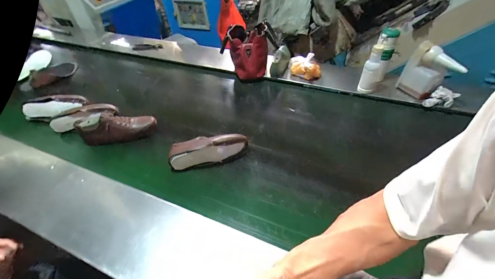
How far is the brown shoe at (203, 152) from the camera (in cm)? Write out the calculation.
Edges: (168, 158), (248, 142)
Physical size across the view ≈ 28.5 cm
Size in pixels = √((248 − 168)² + (158 − 142)²) = 82 px
Focal length ≈ 240 px
Distance from the camera = focal length × physical size / size in pixels = 240 × 28.5 / 82 = 83.4 cm
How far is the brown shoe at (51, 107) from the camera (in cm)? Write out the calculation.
Edges: (23, 113), (88, 100)
Physical size across the view ≈ 29.7 cm
Size in pixels = √((88 − 23)² + (113 − 100)²) = 66 px
Distance from the camera = focal length × physical size / size in pixels = 240 × 29.7 / 66 = 108.0 cm
